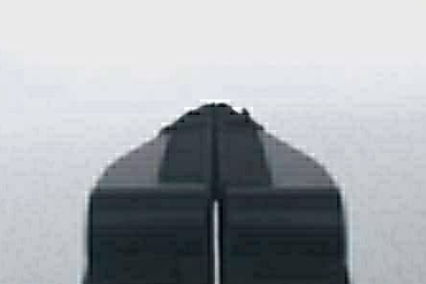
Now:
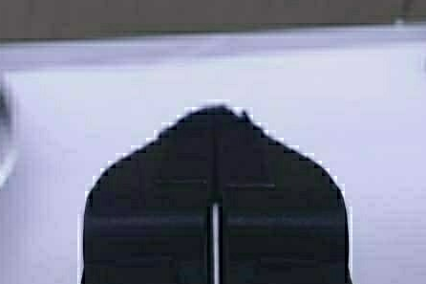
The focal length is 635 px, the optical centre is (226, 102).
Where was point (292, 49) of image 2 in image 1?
out of view
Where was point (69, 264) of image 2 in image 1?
[4, 117]
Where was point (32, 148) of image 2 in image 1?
out of view
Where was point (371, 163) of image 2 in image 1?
[319, 32]
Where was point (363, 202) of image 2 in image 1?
[311, 66]
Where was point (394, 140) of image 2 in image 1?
[342, 11]
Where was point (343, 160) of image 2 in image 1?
[291, 27]
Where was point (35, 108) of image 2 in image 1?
out of view
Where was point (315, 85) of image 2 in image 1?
out of view
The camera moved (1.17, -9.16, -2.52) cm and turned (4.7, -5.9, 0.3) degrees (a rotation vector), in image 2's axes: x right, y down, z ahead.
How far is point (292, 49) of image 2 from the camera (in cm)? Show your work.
Match in image 1: out of view, so can't triangulate
Depth by eye ≈ 84.5 cm
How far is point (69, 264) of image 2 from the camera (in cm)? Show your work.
Match in image 1: (4, 117)
Lens distortion: small
Corrected for the turn = (4, 117) rotated by (-4.7, 5.9, -0.3) degrees = (74, 169)
Shift in y = 169 - 264 = -95 px
Pixels from centre = 169 - 102 = 67 px
Depth = (focal length * move down - pixels from centre * move ahead) / shift = (635 * (-9.16) - 67 * (-2.52)) / (-95) = (-5816.6 - (-168.84)) / (-95) = -5647.76 / (-95) = 59.5 cm
